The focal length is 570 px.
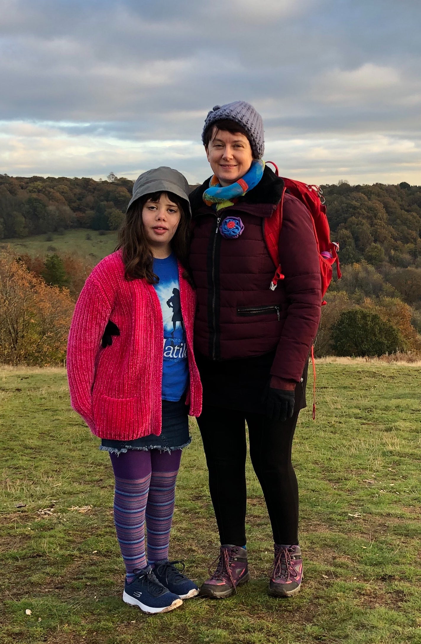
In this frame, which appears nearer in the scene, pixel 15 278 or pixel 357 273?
pixel 15 278

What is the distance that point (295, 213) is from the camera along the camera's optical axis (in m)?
2.69

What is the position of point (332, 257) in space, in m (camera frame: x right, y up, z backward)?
(0.63, 0.33, -2.97)

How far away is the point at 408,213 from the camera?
67.1m

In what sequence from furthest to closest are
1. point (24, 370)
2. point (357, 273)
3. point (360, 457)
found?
point (357, 273)
point (24, 370)
point (360, 457)

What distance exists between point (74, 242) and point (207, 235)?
60817 millimetres

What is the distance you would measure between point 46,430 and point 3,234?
55.7 m

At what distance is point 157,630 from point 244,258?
68.0 inches

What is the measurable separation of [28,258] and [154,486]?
1803 inches

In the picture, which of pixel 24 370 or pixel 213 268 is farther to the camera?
pixel 24 370

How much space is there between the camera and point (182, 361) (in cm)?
287

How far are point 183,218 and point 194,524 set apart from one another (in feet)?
7.40

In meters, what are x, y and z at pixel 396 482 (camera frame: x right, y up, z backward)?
(1.63, -1.40, -5.02)

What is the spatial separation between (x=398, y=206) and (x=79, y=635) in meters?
71.2

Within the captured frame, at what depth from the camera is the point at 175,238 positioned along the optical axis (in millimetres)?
2881

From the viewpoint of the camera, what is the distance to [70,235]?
2491 inches

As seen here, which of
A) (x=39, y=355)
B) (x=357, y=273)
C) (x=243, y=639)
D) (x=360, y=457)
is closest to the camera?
(x=243, y=639)

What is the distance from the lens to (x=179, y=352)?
9.31ft

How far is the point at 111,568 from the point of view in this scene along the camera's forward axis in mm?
3279

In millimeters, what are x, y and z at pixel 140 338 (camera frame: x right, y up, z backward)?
(-327, -78, -2688)

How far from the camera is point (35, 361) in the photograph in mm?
23219

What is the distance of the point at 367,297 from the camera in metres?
47.7

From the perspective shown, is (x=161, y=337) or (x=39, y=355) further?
(x=39, y=355)
